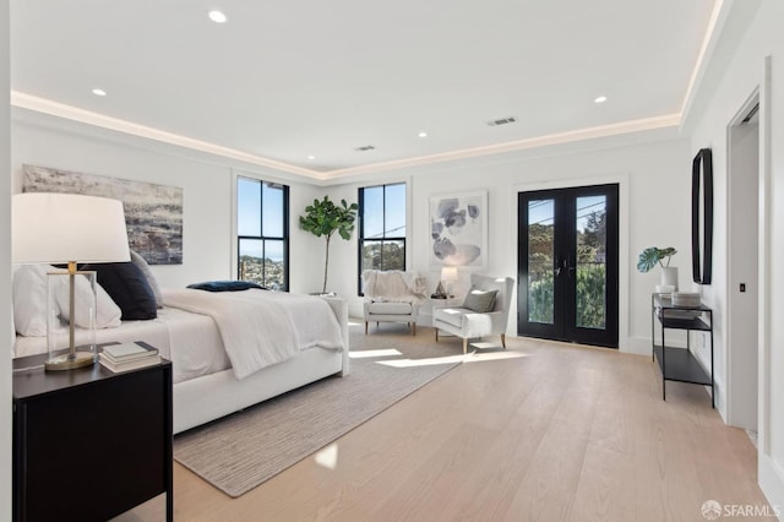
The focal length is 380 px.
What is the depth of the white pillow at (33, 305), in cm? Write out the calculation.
Endpoints: (31, 265), (28, 336)
Physical size ≈ 39.4 cm
Apparent size = sqrt((31 - 28)^2 + (336 - 265)^2) = 71 px
Depth = focal length * physical size / apparent size = 380 * 39.4 / 71 = 210.9 cm
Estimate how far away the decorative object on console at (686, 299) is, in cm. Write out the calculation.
Endpoints: (671, 298), (701, 300)
Physical size ≈ 25.0 cm
Apparent size = sqrt((701 - 671)^2 + (300 - 298)^2) = 30 px
Depth = focal length * physical size / apparent size = 380 * 25.0 / 30 = 316.7 cm
